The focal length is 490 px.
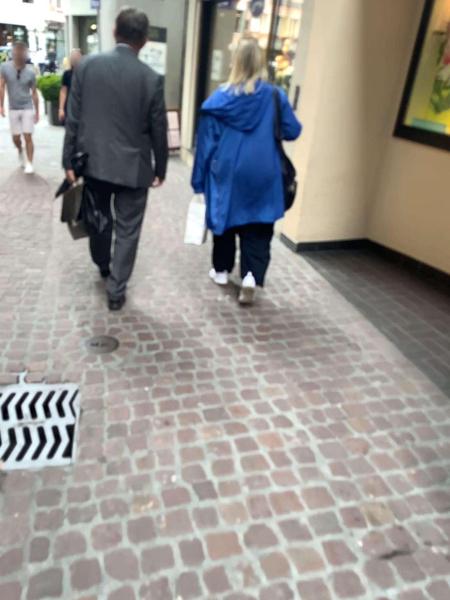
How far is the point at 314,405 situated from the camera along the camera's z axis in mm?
2275

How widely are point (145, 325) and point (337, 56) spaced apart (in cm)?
263

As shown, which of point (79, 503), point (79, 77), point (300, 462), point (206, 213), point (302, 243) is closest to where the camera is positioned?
point (79, 503)

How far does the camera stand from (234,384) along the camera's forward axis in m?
2.40

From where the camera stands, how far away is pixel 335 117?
4.03 m

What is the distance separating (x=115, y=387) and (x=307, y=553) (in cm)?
115

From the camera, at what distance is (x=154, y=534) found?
157cm

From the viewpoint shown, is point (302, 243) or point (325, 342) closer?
point (325, 342)

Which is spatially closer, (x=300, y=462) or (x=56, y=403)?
(x=300, y=462)

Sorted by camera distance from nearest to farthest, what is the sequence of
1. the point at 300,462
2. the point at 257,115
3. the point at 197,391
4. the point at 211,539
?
the point at 211,539, the point at 300,462, the point at 197,391, the point at 257,115

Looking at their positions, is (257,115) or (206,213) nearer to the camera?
(257,115)

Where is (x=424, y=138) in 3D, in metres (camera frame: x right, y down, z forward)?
(1.55, -1.20, 3.82)

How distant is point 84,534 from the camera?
5.09ft

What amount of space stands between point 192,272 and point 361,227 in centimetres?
174

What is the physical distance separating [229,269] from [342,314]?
0.86 meters

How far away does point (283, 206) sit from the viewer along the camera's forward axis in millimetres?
3102

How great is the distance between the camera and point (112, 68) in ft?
8.58

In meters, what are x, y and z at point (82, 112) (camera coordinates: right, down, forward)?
(-0.77, -0.99, 2.69)

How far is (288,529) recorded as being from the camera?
1614 mm

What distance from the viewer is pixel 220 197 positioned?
3.02 metres

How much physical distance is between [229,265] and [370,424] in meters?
1.69

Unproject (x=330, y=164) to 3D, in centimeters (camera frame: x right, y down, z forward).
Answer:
(90, -109, 417)

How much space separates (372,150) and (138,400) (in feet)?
10.2
